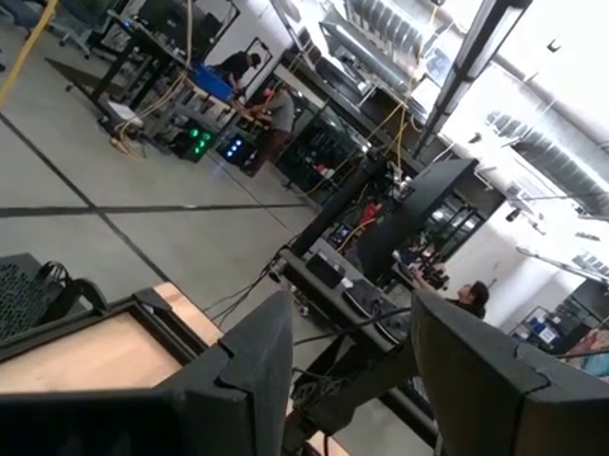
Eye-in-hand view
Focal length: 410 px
Input: What depth would a depth sensor at the camera report for the point at <234, 246> (m)? Number only.
Output: 3.94
Input: depth from camera for the point at <473, 37>
In m, please. Number only.
Output: 2.37
Input: What's the z-distance of the point at <381, 237> from the camera (m)? Number only.
Output: 1.27
Input: Work out whether the point at <404, 224> or the point at <212, 65> is the more distant one.
Output: point at <212, 65>
Input: Guess how far the point at <202, 200> is from the lens. In m, please. Number only.
Output: 4.37
